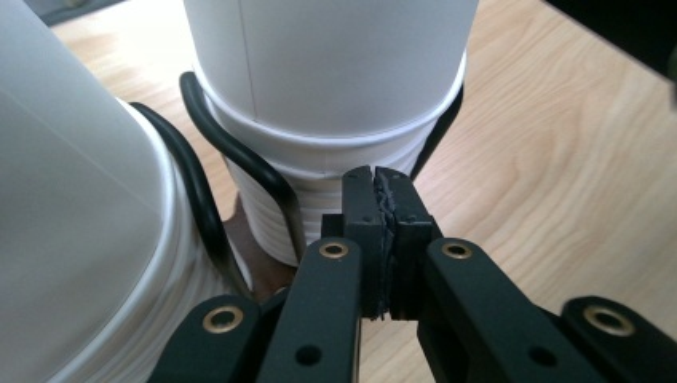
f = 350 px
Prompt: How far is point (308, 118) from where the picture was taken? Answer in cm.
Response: approximately 9.5 cm

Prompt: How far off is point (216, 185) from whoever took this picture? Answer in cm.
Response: approximately 24.4 cm

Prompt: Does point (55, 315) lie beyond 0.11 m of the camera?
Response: no

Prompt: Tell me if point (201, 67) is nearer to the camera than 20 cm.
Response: yes

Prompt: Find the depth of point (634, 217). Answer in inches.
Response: approximately 10.1 in

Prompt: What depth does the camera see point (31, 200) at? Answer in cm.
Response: approximately 5.5 cm

